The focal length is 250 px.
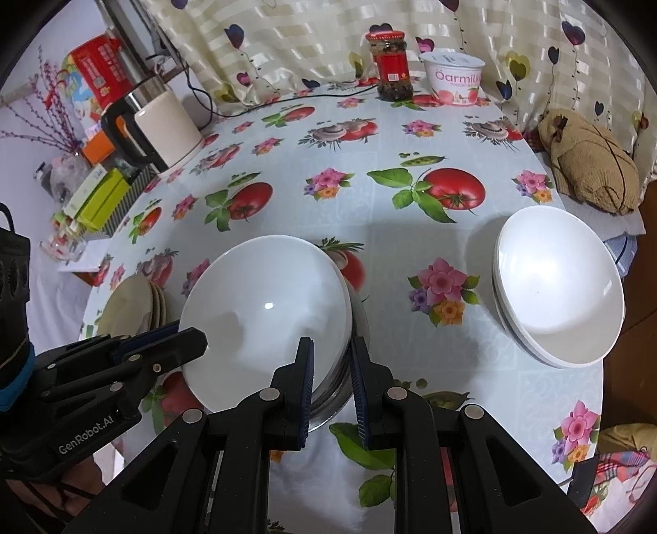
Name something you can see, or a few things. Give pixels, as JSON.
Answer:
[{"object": "metal bowl", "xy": [356, 329]}]

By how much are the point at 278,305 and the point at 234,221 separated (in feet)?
0.555

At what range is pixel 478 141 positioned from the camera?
0.834 ft

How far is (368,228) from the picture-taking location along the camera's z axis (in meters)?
0.229

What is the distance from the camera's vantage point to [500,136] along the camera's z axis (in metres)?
0.251

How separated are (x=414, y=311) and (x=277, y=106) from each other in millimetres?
548

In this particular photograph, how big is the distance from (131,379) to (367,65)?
0.614m

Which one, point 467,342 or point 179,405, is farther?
point 179,405

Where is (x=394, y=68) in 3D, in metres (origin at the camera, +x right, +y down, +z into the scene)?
(0.110, -0.345, 0.296)

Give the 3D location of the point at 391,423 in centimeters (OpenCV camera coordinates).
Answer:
(2.0, 4.5, 6.8)

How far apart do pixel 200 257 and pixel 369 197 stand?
0.208m

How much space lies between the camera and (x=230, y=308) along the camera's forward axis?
0.548 feet

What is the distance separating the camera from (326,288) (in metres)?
0.149

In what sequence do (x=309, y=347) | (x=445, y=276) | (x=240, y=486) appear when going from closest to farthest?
(x=240, y=486) → (x=309, y=347) → (x=445, y=276)

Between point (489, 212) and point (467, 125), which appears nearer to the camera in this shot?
point (489, 212)

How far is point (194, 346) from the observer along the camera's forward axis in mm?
131

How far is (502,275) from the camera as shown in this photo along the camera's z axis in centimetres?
11.5

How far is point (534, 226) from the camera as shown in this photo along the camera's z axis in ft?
0.414
